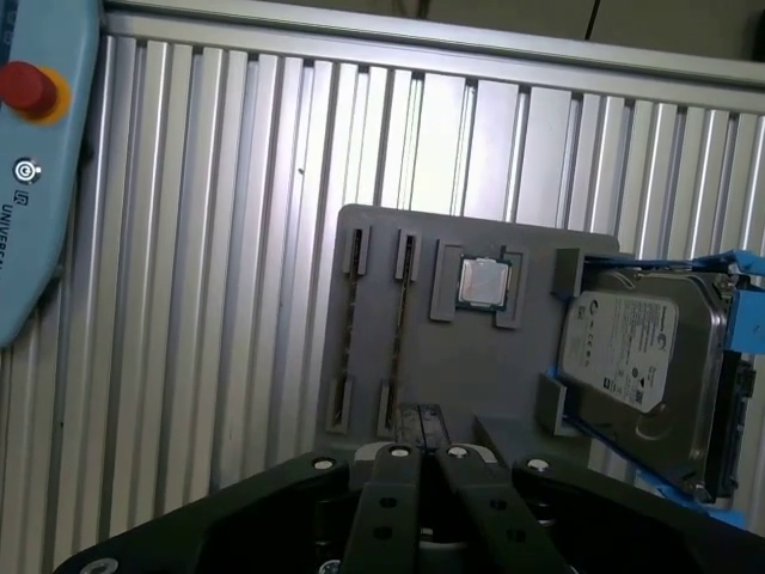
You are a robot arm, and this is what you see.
### From the camera's view, which of right or left makes the statement 'the square silver processor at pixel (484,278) lies to the ___ of the hard drive' untrue?
Right

### Pushing it toward the image centre, which direction does the hard drive go: left or right?
Left

